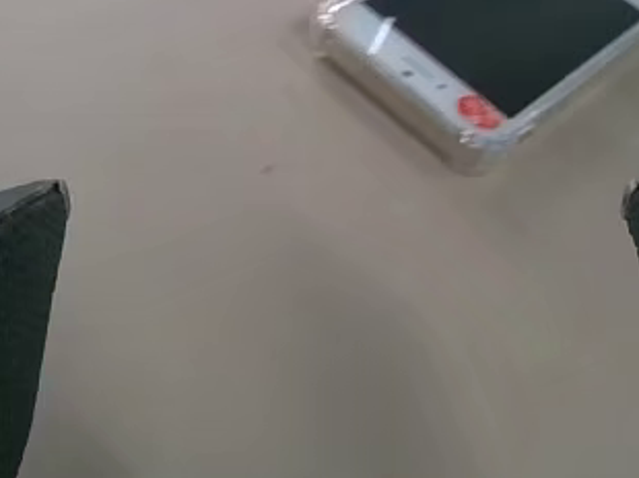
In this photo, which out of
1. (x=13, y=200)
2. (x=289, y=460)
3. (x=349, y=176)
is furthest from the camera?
(x=349, y=176)

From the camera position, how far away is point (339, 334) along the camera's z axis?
143 mm

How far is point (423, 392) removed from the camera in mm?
143

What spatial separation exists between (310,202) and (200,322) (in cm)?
4.1

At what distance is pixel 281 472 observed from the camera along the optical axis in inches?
4.82

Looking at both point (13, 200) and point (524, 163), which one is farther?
point (524, 163)

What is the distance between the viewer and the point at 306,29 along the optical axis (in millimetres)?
193

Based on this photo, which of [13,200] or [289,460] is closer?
[13,200]

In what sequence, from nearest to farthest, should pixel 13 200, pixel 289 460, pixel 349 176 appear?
pixel 13 200, pixel 289 460, pixel 349 176

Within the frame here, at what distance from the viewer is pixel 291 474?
123 millimetres

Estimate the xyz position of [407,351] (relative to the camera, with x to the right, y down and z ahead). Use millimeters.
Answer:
(15, 20, 147)

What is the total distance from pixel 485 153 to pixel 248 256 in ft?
0.220

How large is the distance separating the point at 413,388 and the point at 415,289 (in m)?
0.021

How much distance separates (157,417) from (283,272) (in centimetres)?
3.9

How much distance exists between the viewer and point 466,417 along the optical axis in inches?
5.59

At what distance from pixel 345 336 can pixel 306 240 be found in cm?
2.1

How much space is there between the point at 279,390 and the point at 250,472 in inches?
0.59

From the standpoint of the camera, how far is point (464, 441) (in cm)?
13.9

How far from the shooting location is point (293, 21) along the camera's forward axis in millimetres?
193

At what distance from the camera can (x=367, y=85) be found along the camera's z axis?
190 millimetres

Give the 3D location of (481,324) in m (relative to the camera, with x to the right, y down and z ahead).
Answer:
(0.031, 0.016, 0.159)

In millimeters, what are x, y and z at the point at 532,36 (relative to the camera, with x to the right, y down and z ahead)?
(57, -54, 216)

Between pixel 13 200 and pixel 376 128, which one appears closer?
pixel 13 200
